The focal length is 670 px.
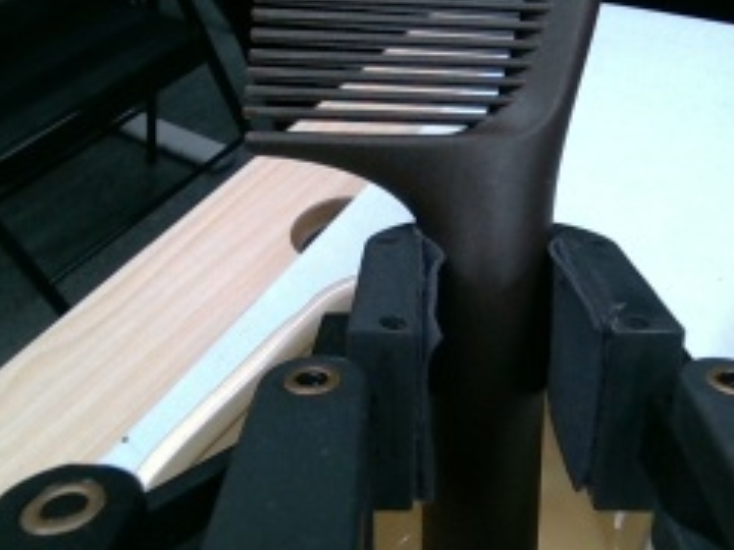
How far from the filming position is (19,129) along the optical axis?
897mm

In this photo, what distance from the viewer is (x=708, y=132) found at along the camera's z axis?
33.1 centimetres

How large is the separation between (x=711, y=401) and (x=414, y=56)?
6.3 cm

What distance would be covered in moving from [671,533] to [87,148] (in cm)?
170.7

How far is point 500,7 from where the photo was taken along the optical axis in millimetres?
96

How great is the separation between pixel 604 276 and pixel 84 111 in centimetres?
96.6

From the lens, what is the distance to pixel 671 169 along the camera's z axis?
315 millimetres

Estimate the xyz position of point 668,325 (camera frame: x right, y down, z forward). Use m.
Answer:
(0.037, 0.006, 0.077)

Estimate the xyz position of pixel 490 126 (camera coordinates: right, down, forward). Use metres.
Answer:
(0.018, -0.022, 0.096)

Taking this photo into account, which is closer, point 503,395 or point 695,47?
point 503,395

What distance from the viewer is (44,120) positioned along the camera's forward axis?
2.989 feet

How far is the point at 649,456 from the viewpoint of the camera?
0.256ft

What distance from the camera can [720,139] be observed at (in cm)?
32.6

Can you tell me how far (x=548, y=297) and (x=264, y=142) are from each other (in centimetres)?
4.9

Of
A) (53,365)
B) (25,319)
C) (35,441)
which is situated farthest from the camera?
(25,319)

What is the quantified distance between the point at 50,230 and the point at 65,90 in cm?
55.2

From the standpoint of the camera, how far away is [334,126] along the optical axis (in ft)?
0.336

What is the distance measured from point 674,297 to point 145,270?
0.259 metres

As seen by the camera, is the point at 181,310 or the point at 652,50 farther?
the point at 652,50

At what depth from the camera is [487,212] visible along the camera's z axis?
97 mm

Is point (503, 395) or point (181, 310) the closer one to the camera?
point (503, 395)

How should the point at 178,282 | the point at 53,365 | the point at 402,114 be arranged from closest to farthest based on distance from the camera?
the point at 402,114 → the point at 53,365 → the point at 178,282

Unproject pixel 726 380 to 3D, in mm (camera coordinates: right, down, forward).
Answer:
(40, 12, 71)
